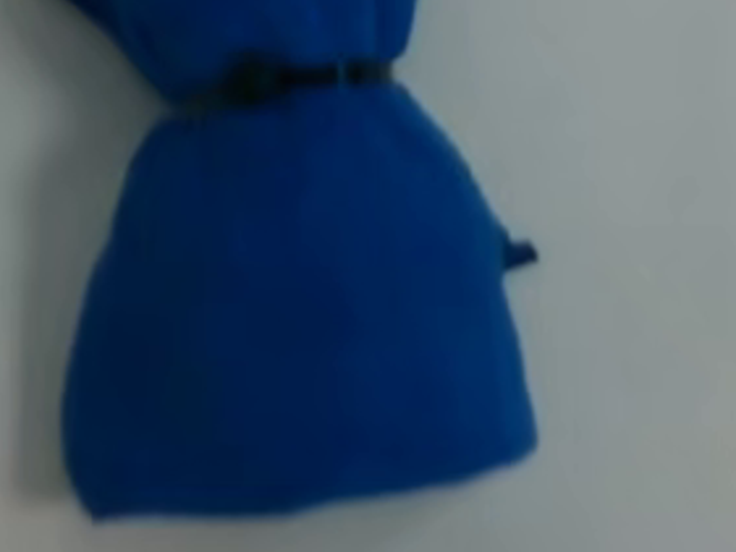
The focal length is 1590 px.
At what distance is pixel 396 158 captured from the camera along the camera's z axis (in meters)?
0.288

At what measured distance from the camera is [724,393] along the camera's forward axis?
1.120 feet

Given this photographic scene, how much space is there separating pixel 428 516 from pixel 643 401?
0.173 ft

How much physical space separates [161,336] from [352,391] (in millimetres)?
36

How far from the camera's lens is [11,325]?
0.323 meters

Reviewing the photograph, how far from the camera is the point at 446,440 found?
281 millimetres

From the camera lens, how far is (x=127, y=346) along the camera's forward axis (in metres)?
0.291

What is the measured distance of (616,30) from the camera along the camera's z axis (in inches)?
13.75

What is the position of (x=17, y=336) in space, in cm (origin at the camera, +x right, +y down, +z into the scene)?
(-7.0, 1.2, 32.3)

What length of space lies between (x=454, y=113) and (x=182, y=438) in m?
0.102

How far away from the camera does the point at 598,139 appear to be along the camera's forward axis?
34.6cm

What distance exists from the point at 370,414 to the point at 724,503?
0.325 feet

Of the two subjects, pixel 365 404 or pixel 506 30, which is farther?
pixel 506 30

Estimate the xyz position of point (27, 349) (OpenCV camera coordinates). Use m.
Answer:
(-0.068, 0.014, 0.322)

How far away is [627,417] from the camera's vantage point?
339 mm

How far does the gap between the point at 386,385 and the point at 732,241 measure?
0.104 metres

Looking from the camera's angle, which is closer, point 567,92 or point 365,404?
point 365,404

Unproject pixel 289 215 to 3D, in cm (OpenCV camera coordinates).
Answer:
(-1.4, -1.1, 28.2)

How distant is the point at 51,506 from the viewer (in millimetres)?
318
